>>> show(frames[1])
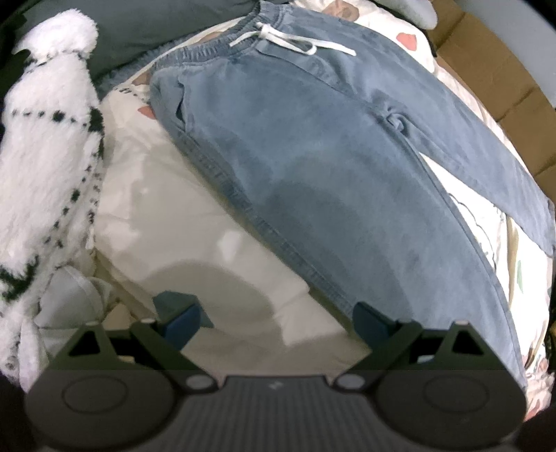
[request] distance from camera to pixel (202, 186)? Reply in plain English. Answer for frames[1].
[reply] In camera coordinates, pixel (202, 186) has a depth of 28 centimetres.
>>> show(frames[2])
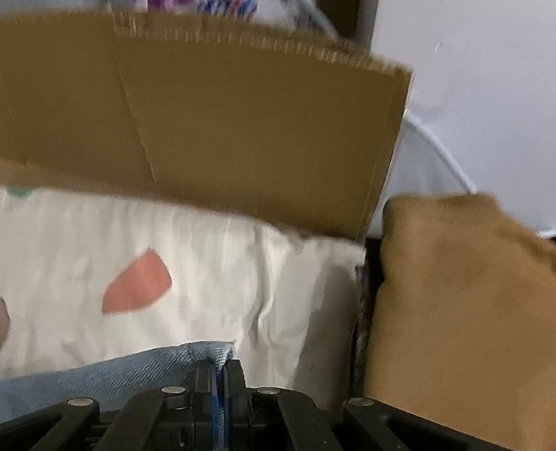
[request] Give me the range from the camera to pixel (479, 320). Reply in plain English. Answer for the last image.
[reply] The distance from the camera to pixel (479, 320) is 24 centimetres.
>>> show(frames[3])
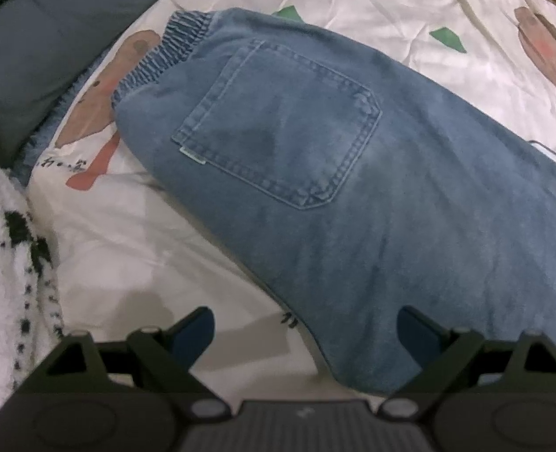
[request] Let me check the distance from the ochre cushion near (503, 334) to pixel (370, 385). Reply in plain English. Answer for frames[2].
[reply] Going straight from the ochre cushion near (503, 334) to pixel (370, 385) covers 10 centimetres.
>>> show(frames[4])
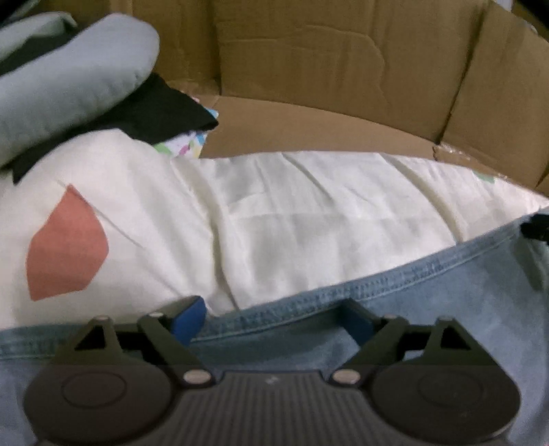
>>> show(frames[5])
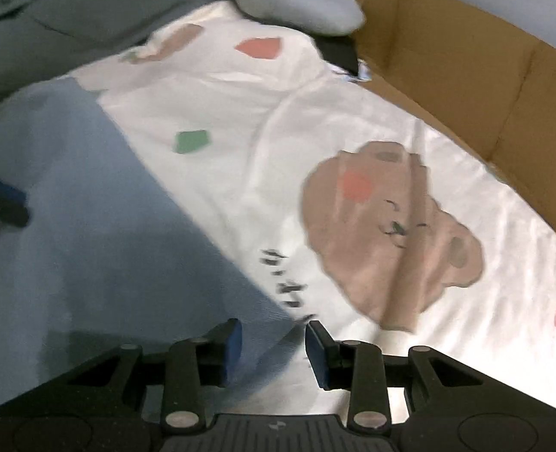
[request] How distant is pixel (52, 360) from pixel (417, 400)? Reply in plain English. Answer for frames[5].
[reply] The vector from pixel (417, 400) to pixel (52, 360) has a length of 20 centimetres.
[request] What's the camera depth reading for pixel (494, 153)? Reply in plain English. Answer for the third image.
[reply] From the lens, pixel (494, 153) is about 28 centimetres away.
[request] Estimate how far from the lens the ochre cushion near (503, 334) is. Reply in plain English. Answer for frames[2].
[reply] The z-distance from the camera to the ochre cushion near (503, 334) is 24 centimetres.
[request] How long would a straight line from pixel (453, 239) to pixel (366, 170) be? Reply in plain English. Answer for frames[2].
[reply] In the real scene, pixel (453, 239) and pixel (366, 170) are separated by 11 centimetres, point to point.
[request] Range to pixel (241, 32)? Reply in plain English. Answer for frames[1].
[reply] In camera coordinates, pixel (241, 32) has a depth of 32 centimetres.
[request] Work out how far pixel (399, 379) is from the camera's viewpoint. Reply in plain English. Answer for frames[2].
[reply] Measured from the camera, pixel (399, 379) is 22 centimetres away.
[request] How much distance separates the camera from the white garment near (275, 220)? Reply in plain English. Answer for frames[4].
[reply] The distance between the lens and the white garment near (275, 220) is 15 centimetres.
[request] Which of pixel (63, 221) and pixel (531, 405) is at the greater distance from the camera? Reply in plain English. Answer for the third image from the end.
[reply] Given pixel (63, 221) and pixel (531, 405), the farther one from the lens is pixel (63, 221).
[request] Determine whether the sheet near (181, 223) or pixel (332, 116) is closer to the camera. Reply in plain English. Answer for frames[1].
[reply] Comparing how far the sheet near (181, 223) and pixel (332, 116) are from the camera, the nearer is the sheet near (181, 223).
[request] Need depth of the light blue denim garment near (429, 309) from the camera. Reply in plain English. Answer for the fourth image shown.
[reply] In camera coordinates, the light blue denim garment near (429, 309) has a depth of 12 centimetres.
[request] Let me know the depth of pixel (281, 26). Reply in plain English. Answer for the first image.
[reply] Relative to the camera, pixel (281, 26) sits at a depth of 35 centimetres.
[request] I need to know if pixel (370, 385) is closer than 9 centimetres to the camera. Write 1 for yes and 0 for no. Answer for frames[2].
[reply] 0
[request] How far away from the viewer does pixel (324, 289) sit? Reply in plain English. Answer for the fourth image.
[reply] The camera sees pixel (324, 289) at a depth of 13 centimetres.
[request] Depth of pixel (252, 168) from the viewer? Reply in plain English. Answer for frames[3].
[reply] Seen from the camera, pixel (252, 168) lies at a depth of 28 centimetres.
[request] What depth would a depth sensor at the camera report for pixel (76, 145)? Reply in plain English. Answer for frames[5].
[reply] The z-distance from the camera to pixel (76, 145) is 26 centimetres.
